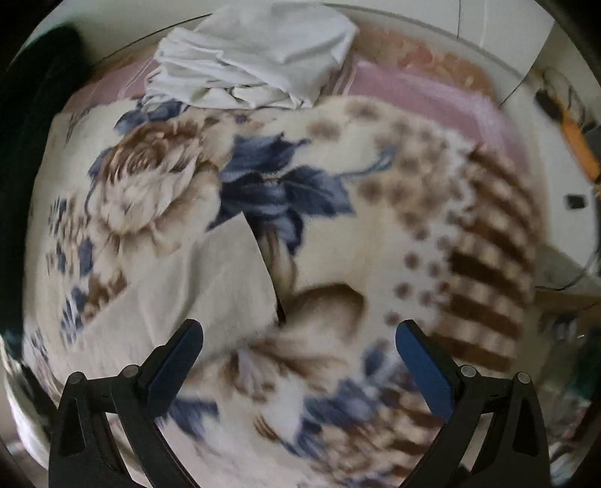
bedspread position in the image: (338,240)
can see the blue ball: False
crumpled white garment pixel: (259,56)
